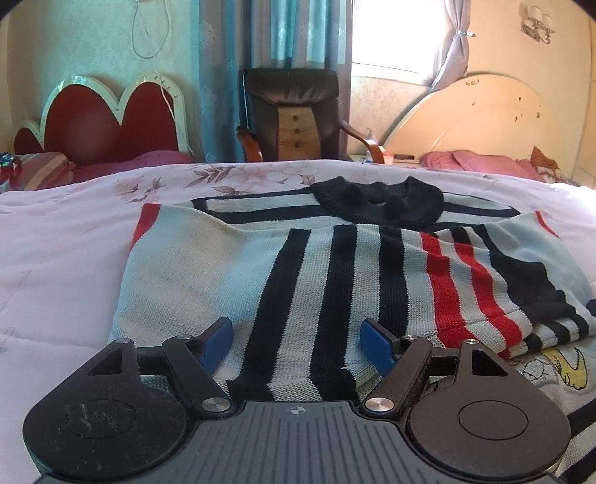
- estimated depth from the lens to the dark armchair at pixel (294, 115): 111.4 cm
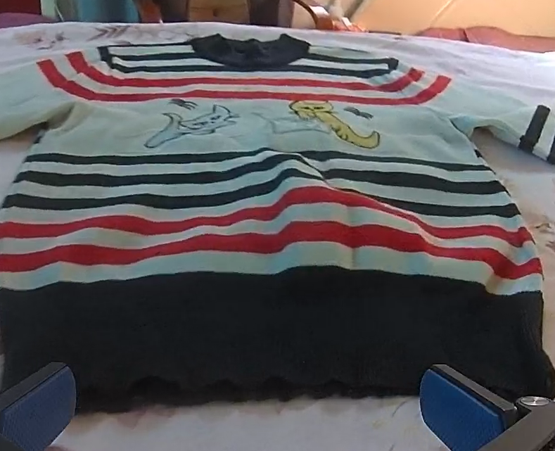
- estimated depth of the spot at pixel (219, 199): 39.3 cm
